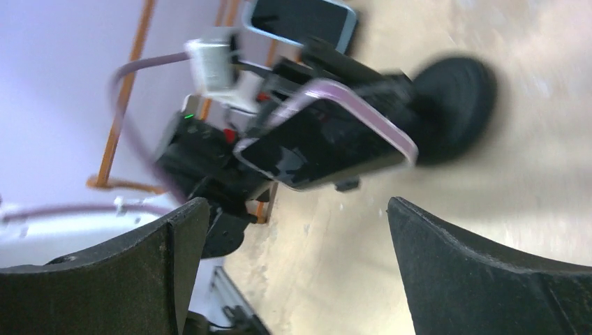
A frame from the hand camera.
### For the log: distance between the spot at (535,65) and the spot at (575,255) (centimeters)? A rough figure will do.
~14 cm.

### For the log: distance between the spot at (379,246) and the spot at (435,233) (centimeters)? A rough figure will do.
~25 cm.

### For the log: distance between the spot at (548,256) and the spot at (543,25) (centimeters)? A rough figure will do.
~17 cm.

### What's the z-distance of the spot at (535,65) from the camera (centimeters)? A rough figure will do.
~23 cm.

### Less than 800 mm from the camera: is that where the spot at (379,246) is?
Yes.

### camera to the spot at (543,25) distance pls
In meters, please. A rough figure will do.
~0.23 m.

